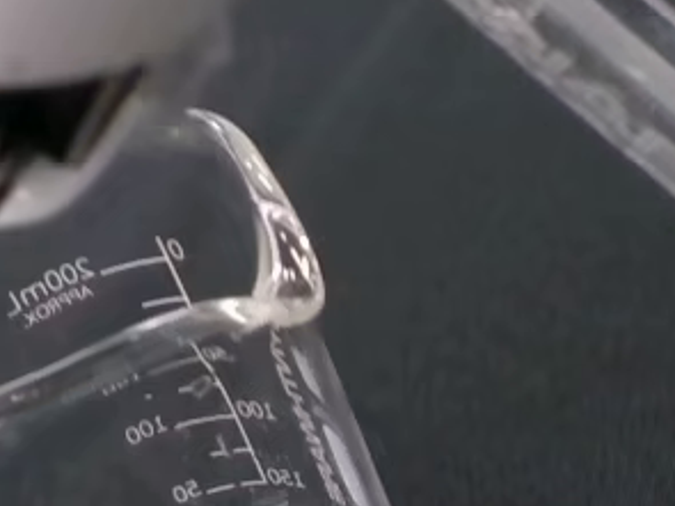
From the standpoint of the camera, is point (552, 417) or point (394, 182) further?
point (394, 182)

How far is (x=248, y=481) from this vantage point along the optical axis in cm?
24.6

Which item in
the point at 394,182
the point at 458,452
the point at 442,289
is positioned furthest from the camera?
the point at 394,182

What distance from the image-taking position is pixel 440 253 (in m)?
0.319

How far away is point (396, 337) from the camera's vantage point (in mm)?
299

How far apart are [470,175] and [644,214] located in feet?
0.159

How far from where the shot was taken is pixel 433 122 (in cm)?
36.6

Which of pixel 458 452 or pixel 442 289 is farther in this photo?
pixel 442 289

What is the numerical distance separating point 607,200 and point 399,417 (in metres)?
0.077

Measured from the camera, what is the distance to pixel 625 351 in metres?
0.276

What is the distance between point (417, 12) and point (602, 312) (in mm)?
159

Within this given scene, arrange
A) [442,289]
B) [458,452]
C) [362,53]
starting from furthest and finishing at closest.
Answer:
[362,53], [442,289], [458,452]

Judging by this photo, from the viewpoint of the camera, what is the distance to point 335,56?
41.2 centimetres

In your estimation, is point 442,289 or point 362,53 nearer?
point 442,289

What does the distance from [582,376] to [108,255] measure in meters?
0.102

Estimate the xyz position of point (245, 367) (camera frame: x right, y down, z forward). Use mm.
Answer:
(-15, 19, 226)

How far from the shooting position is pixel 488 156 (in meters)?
0.346

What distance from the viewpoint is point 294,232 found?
18.2 cm

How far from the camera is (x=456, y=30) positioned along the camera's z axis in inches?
15.83

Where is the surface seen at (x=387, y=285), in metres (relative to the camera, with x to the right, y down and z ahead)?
(0.011, 0.007, 0.315)

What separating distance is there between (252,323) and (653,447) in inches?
4.45

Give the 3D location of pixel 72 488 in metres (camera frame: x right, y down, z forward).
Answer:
(-0.043, 0.039, 0.227)
